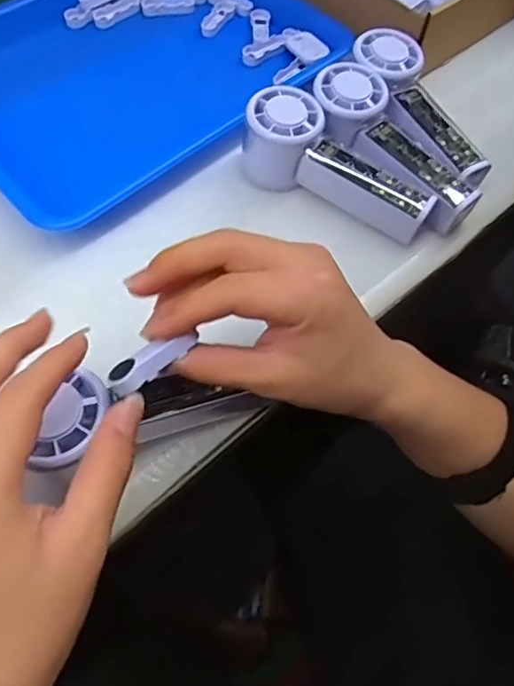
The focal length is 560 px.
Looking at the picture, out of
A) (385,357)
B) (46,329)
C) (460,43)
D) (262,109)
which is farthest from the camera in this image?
(460,43)

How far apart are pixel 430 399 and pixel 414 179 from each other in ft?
0.567

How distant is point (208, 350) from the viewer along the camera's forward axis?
281 mm

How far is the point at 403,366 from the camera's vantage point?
1.055 ft

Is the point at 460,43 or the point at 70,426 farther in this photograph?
the point at 460,43

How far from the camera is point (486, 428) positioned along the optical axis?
33.8 centimetres

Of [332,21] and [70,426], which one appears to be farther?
[332,21]

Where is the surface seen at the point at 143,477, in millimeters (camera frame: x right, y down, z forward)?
(-66, 77, 329)

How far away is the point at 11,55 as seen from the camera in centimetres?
48.2

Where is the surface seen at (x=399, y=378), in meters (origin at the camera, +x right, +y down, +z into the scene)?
(0.079, 0.018, 0.312)

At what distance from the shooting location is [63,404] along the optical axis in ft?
0.944

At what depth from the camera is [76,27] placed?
51.0 cm

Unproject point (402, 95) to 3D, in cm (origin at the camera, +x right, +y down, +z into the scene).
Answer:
(11.8, -20.1, 43.9)

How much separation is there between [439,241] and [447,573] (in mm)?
307

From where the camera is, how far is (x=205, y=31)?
51.5cm

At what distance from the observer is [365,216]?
16.46 inches

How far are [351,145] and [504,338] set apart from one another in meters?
0.183

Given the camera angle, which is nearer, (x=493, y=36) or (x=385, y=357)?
(x=385, y=357)

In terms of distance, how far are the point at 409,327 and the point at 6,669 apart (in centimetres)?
54.0

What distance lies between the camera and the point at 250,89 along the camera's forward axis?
477 mm

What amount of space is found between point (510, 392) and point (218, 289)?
204 millimetres

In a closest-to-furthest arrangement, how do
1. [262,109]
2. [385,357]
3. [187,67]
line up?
[385,357] < [262,109] < [187,67]

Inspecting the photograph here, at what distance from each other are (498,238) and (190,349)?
43.1cm
